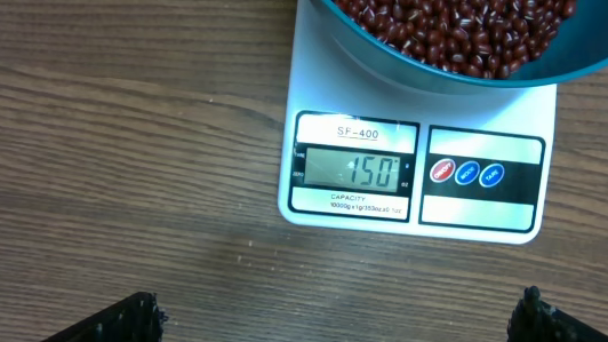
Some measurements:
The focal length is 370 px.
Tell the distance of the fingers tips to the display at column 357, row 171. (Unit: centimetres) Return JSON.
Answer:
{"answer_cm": 11.9}
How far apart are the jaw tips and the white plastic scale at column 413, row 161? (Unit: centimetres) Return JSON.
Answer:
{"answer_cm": 12.8}
